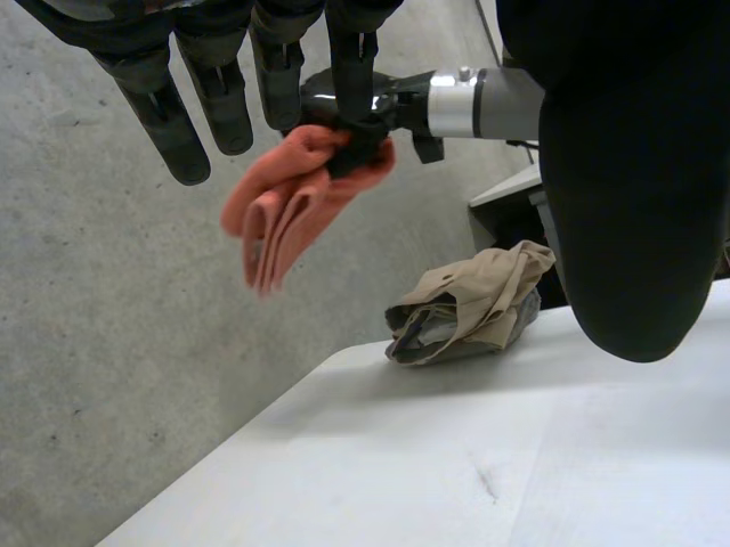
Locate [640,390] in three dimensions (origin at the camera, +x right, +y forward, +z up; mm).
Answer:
(271, 439, -112)

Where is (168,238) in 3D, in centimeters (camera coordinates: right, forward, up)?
(-33.9, 76.5, 6.6)

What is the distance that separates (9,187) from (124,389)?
0.32 meters

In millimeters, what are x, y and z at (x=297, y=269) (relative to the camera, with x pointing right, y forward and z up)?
(-152, 985, 17)

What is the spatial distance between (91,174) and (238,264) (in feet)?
0.94

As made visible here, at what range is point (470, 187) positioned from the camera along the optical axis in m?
1.87

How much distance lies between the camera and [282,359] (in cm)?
90.0

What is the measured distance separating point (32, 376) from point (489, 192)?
5.495 ft

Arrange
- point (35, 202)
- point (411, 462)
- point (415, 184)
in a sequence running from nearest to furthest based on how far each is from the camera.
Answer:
point (411, 462) < point (35, 202) < point (415, 184)

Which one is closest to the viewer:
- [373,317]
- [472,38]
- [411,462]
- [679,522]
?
[679,522]

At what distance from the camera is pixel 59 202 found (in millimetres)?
645

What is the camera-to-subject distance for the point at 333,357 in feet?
3.24

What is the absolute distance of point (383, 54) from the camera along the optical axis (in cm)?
148.1

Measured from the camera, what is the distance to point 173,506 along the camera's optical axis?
60.0 cm

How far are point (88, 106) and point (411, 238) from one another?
3.012 ft

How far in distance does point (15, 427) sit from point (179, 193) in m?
0.43

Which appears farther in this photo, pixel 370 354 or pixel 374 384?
pixel 370 354

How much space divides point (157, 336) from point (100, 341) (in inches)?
3.35

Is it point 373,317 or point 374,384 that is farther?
point 373,317

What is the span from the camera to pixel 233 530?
0.48 meters

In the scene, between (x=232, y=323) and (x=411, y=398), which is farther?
(x=232, y=323)

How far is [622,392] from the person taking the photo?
0.45m

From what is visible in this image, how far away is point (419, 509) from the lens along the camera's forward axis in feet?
1.32
